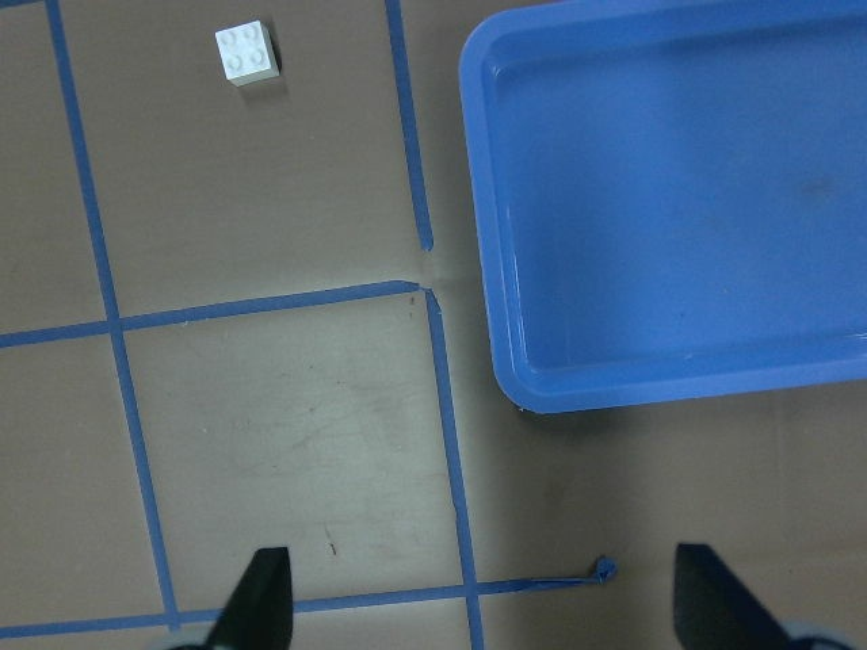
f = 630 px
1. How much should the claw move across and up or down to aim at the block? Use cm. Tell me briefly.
You'd go 14.5 cm left and 22.4 cm up.
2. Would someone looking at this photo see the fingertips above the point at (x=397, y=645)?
Yes.
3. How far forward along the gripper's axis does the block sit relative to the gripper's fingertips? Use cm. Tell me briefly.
Estimated 29.8 cm.
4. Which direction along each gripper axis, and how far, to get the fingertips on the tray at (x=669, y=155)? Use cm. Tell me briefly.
Estimate: 14.9 cm right, 14.7 cm up and 29.0 cm forward.
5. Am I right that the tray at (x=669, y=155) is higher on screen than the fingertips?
Yes.
